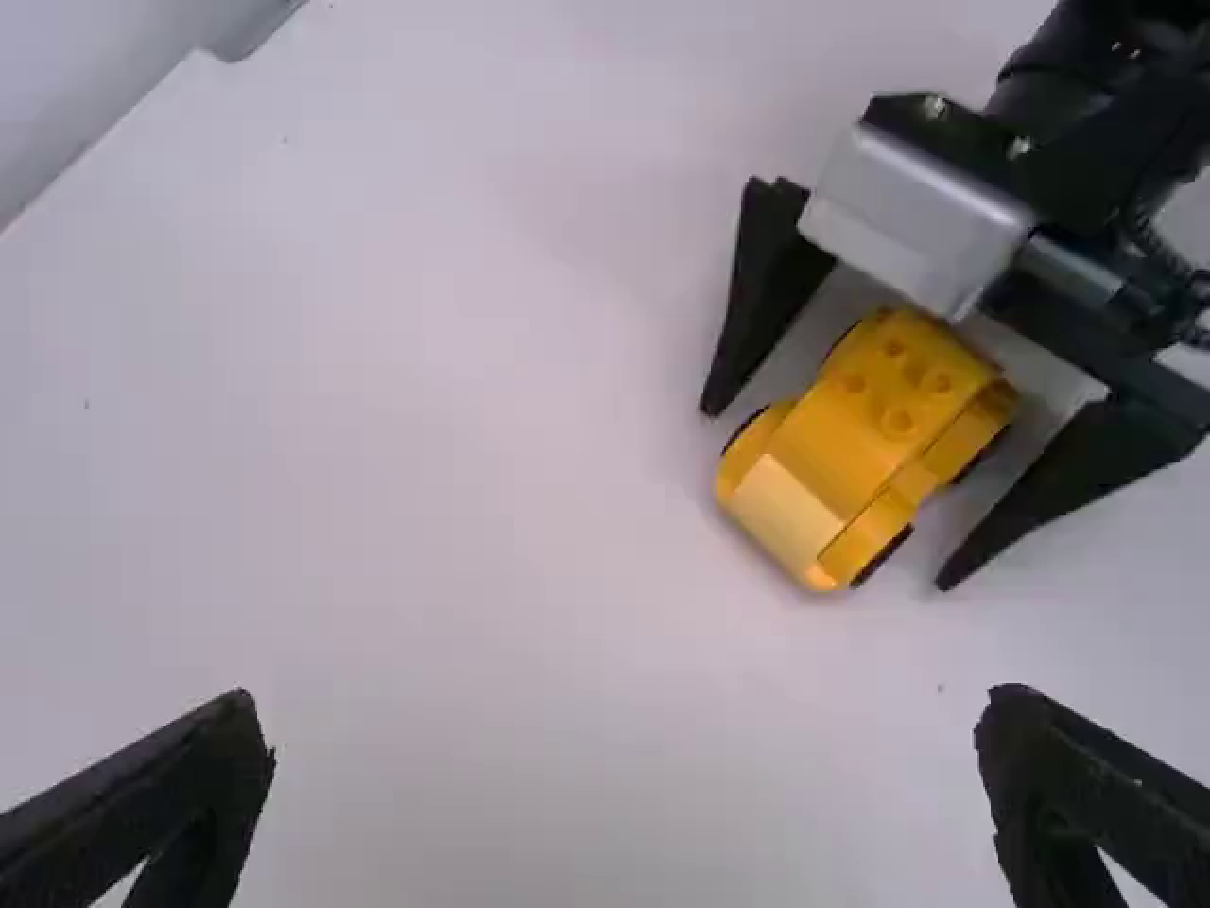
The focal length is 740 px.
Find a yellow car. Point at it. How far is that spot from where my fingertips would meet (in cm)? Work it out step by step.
Where the fingertips would meet: at (625, 729), depth ≈ 9.5 cm
Yellow car: at (851, 445), depth ≈ 20.8 cm
Ahead = object depth - fingertip depth = 20.8 - 9.5 = 11.3 cm
Right of the fingertips ≈ 6.4 cm
Down from the fingertips ≈ -3.9 cm
Straight-line distance = √(ahead² + right² + down²) = √(11.3² + 6.4² + (-3.9)²) = 13.6 cm
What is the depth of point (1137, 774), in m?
0.068
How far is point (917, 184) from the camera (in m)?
0.148
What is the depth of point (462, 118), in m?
0.333
